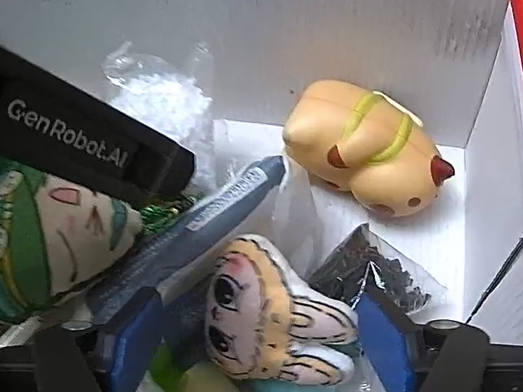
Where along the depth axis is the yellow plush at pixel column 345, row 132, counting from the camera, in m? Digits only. 0.227
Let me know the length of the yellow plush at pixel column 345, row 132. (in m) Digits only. 0.073
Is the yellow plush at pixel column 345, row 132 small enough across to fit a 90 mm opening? Yep
